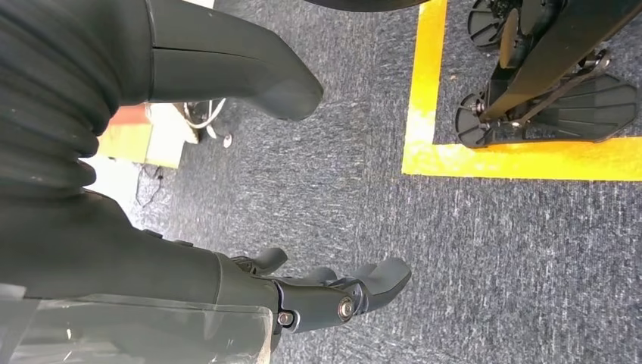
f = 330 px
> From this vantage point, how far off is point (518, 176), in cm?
59.1
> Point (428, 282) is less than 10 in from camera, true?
nope
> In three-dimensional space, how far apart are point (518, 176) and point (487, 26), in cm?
31.4
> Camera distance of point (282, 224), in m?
1.014
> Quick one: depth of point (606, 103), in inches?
20.0
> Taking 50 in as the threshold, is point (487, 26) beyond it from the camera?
nope
